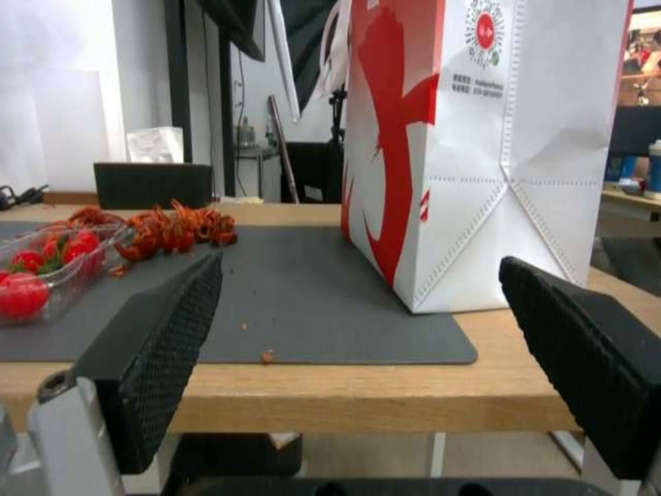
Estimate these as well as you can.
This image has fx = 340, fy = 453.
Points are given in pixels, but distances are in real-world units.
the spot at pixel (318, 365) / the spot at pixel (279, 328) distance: 5.9 centimeters.
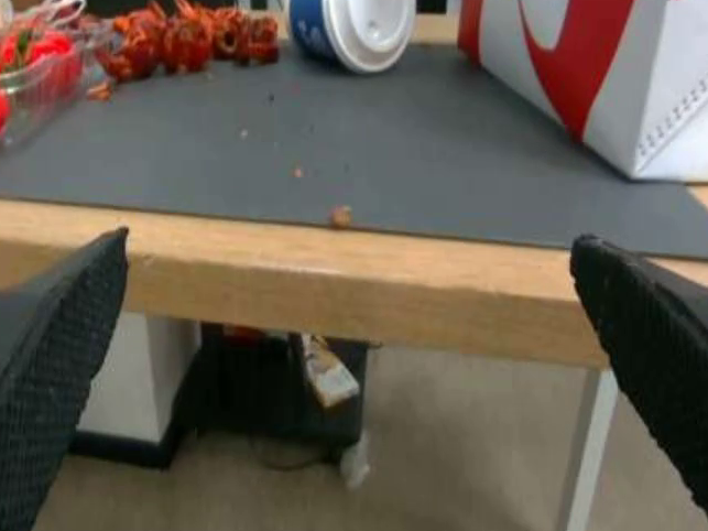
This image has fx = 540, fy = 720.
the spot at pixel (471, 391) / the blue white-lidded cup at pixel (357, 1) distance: 111.1 centimeters.
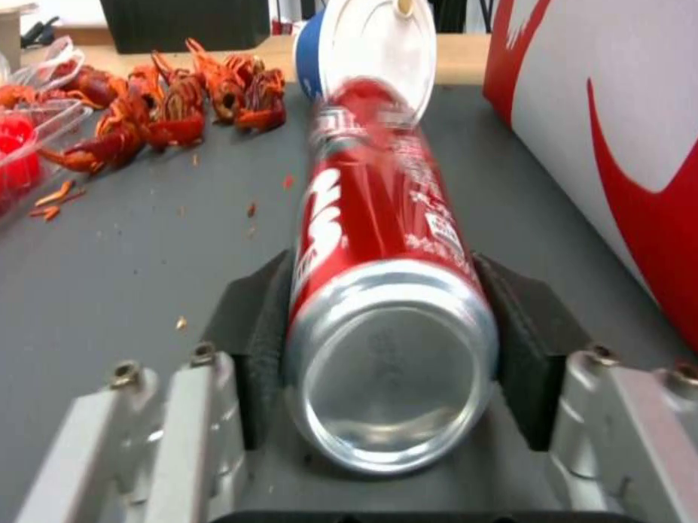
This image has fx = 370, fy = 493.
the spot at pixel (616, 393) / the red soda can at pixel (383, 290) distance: 4.9 centimeters.
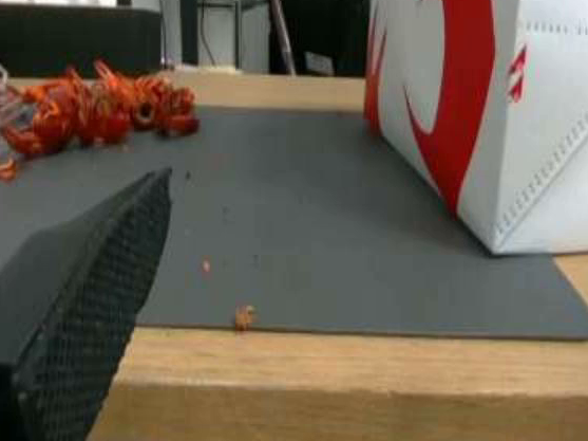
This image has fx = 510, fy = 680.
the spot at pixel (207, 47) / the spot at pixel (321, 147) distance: 146.2 centimeters.
